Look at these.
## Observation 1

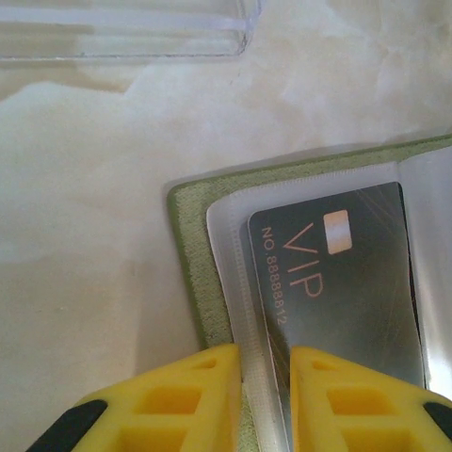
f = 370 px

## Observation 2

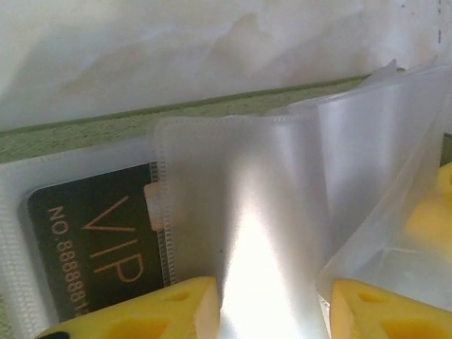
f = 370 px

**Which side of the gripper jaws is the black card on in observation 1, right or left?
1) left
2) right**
2)

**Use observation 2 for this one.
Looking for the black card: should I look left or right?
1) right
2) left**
2)

